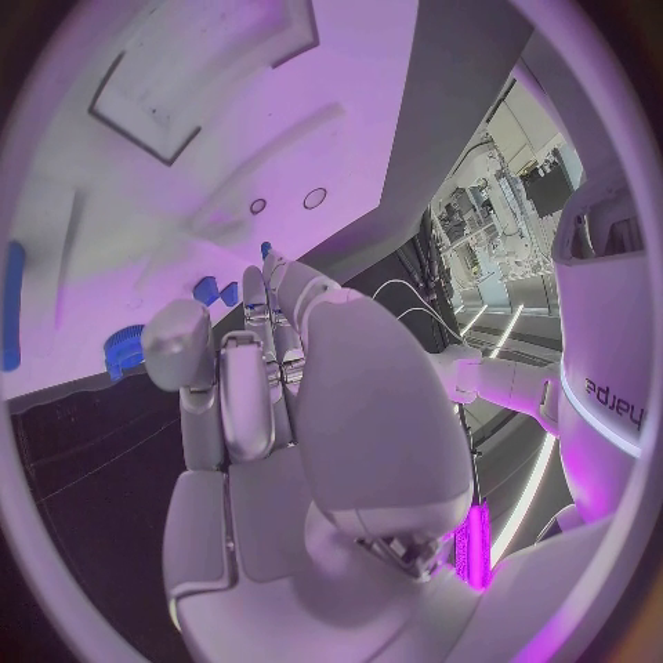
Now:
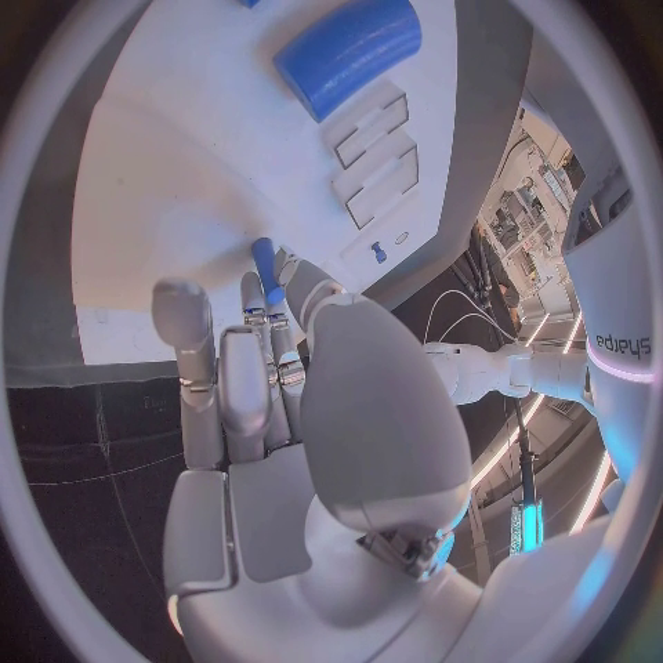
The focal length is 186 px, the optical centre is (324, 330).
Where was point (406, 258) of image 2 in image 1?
[334, 235]
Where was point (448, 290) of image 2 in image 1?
[393, 279]
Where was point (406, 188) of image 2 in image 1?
[293, 63]
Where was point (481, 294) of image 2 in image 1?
[427, 285]
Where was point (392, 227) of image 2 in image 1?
[294, 175]
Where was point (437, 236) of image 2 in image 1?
[380, 210]
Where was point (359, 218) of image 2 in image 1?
[163, 141]
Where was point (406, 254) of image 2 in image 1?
[333, 229]
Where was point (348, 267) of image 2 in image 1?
[221, 245]
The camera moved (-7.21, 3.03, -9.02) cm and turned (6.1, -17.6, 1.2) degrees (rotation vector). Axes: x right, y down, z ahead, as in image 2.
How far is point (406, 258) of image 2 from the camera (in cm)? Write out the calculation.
Match in image 1: (334, 235)
Lens distortion: too large to triangulate
Estimated depth: about 33.4 cm
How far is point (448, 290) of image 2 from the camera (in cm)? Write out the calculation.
Match in image 1: (393, 279)
Lens distortion: too large to triangulate
Estimated depth: about 63.4 cm
